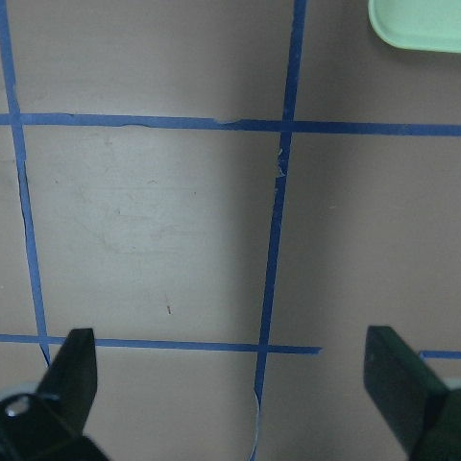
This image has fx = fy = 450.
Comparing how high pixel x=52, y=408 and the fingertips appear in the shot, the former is lower.
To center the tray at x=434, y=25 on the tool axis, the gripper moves 17.4 cm right and 15.7 cm up.
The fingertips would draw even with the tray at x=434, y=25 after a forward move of 24.1 cm.
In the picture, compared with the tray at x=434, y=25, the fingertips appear lower.
